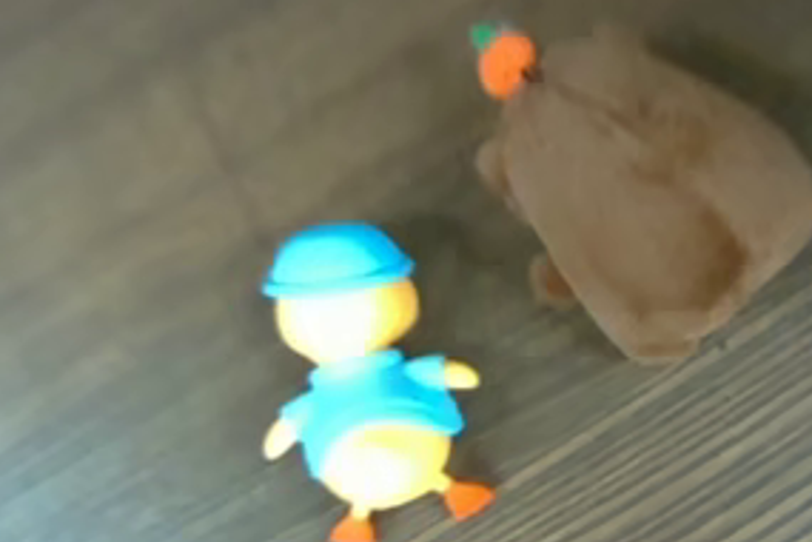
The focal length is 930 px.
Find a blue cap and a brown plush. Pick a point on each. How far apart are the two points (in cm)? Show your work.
Blue cap: at (337, 261), depth ≈ 32.1 cm
Brown plush: at (656, 178), depth ≈ 27.7 cm
Offset in the image plane ≈ 10.3 cm
Depth offset = 32.1 − 27.7 = 4.4 cm
Total distance = √(offset in the image plane² + depth offset²) = √(10.3² + 4.4²) = 11.2 cm
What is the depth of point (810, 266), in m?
0.350
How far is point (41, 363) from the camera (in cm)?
37.9
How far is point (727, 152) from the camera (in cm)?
27.7
